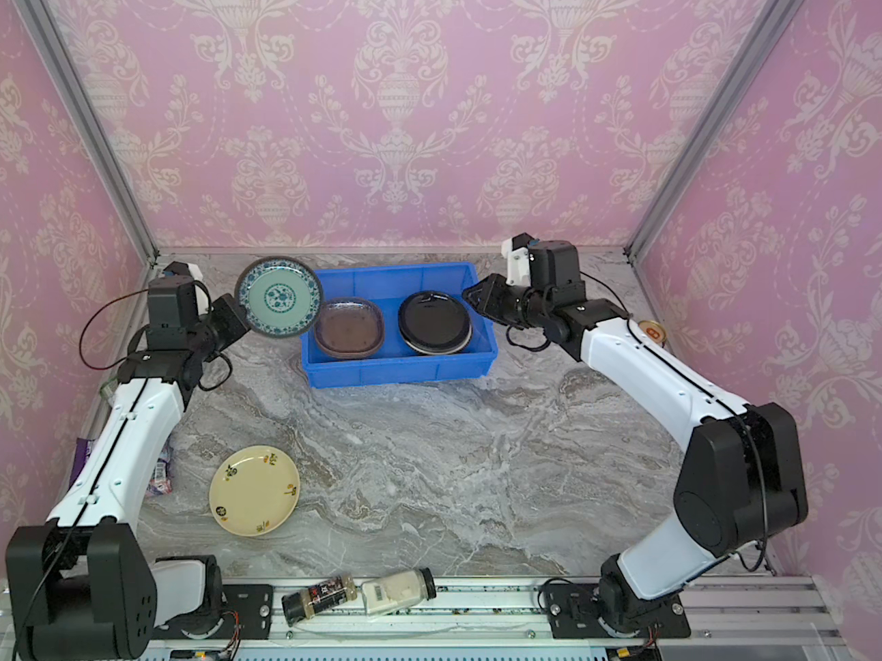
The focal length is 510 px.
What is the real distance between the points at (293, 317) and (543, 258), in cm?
41.5
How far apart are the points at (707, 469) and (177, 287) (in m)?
0.595
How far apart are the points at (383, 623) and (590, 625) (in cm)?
30.1
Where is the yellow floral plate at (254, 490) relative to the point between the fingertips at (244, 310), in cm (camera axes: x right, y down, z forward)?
1.4, 30.8, 1.7
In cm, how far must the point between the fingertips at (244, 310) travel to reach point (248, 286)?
4.6
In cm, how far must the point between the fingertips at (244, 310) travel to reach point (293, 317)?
8.3
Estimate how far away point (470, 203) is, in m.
1.164
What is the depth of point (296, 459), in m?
0.908
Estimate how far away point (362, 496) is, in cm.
87.1
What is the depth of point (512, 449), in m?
0.921
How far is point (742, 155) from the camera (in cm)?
93.1
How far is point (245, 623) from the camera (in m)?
0.745
